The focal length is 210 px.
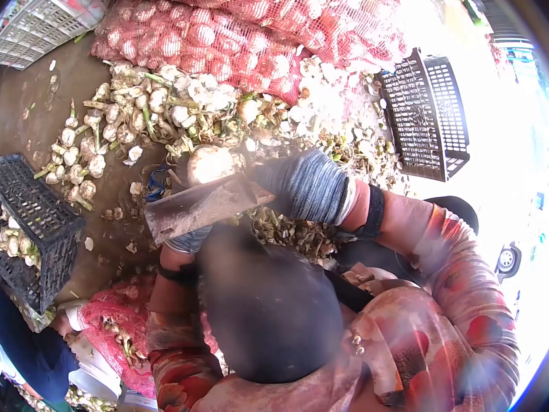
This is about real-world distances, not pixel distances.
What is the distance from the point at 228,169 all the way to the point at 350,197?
159mm

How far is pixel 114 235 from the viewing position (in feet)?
1.550

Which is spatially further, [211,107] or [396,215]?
[211,107]

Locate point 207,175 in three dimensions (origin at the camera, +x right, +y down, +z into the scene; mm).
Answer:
(-85, -39, 256)

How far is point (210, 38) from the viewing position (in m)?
0.295

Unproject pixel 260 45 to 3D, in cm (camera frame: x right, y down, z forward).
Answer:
(-1.9, -32.6, 33.6)

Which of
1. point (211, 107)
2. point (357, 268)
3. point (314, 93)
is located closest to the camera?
point (357, 268)

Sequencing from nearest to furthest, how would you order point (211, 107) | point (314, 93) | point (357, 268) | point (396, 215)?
point (396, 215)
point (357, 268)
point (211, 107)
point (314, 93)

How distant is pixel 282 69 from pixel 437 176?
565 mm

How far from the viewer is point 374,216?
0.797 ft

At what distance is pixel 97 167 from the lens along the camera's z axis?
38.5 cm

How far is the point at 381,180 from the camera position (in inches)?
25.77

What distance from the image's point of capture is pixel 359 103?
597mm

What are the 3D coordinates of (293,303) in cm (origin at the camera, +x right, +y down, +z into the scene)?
(1.6, 7.4, 15.0)

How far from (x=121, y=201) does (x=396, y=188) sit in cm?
90.8

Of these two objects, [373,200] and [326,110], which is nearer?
[373,200]

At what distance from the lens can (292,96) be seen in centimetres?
47.0

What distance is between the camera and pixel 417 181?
2.597ft

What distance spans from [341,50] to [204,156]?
32.8 cm

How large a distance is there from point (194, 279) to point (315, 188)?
0.684 feet

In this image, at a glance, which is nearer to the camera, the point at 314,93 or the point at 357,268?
the point at 357,268

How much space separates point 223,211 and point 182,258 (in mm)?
98

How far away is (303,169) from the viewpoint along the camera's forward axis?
242 mm
